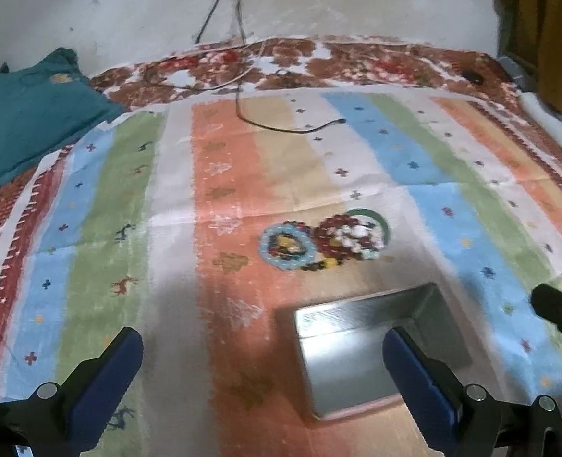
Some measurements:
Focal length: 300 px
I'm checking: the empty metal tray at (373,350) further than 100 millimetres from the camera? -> yes
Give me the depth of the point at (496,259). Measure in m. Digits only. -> 0.346
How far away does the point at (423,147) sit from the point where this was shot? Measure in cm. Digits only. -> 53.0
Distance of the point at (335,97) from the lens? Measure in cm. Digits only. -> 67.8
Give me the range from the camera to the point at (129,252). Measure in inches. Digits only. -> 13.7
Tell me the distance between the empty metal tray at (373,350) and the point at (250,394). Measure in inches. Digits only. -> 5.0
